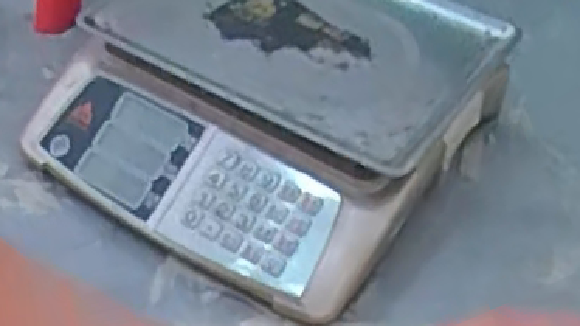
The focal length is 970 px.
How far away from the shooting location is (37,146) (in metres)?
0.868

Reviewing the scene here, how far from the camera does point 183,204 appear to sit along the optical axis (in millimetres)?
820

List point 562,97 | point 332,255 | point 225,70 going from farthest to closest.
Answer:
1. point 562,97
2. point 225,70
3. point 332,255

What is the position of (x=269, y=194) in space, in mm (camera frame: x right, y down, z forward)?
(-18, 26, 808)

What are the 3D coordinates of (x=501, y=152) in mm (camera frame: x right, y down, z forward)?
(202, -9, 960)

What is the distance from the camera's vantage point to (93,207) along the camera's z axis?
33.89 inches

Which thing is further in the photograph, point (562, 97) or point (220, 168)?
point (562, 97)

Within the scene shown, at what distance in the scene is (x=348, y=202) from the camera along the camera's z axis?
0.801 m

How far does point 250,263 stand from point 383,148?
0.474 ft

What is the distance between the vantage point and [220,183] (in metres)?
0.816

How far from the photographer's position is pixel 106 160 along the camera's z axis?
0.859 meters

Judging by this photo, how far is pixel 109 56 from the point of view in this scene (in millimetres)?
894

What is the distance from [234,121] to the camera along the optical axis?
83.2 centimetres

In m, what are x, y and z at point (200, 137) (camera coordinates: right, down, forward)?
(-0.077, -0.022, 0.835)

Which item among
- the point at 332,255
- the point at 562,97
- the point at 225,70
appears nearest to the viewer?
the point at 332,255

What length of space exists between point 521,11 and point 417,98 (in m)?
0.390

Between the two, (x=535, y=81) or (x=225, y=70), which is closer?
(x=225, y=70)

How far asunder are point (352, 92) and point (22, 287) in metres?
0.565

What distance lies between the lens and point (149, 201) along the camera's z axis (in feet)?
2.733

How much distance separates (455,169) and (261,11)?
0.781 feet

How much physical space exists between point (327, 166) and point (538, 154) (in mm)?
259

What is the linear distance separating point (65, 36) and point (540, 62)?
50.3cm

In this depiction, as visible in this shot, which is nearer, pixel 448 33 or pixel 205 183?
pixel 205 183
